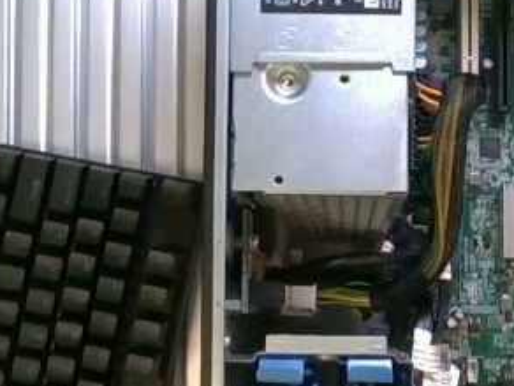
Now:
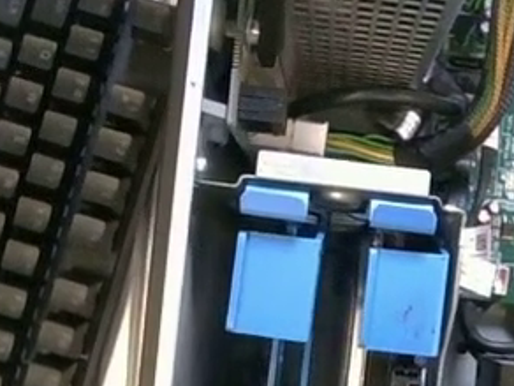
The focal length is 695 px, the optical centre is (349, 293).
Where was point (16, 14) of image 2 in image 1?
[70, 204]
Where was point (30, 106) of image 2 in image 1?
[87, 274]
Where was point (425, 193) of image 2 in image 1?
[384, 351]
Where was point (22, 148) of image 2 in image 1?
[83, 307]
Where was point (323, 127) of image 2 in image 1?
[313, 288]
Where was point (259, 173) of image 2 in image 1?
[267, 350]
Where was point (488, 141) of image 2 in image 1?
[442, 276]
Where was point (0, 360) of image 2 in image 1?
out of view
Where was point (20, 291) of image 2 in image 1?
out of view
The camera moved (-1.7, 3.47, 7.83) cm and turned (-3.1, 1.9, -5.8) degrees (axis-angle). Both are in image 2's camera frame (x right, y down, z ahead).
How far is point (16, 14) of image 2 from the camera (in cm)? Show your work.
In image 1: (70, 204)
Lens distortion: small
With the camera's turn undone = (70, 204) rotated by (3.1, -1.9, 5.8) degrees = (53, 134)
Disparity in y = 134 - 14 = 120 px
Pixels from centre = 134 - 293 = -159 px
Depth = (focal length × move down - pixels from centre × move ahead) / disparity = (695 × 3.47 - (-159) × 7.83) / 120 = (2411.65 - (-1244.97)) / 120 = 3656.62 / 120 = 30.5 cm
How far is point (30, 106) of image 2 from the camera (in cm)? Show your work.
In image 1: (87, 274)
Lens distortion: small
With the camera's turn undone = (87, 274) rotated by (3.1, -1.9, 5.8) degrees = (65, 208)
Disparity in y = 208 - 106 = 102 px
Pixels from centre = 208 - 293 = -85 px
Depth = (focal length × move down - pixels from centre × move ahead) / disparity = (695 × 3.47 - (-85) × 7.83) / 102 = (2411.65 - (-665.55)) / 102 = 3077.2 / 102 = 30.2 cm
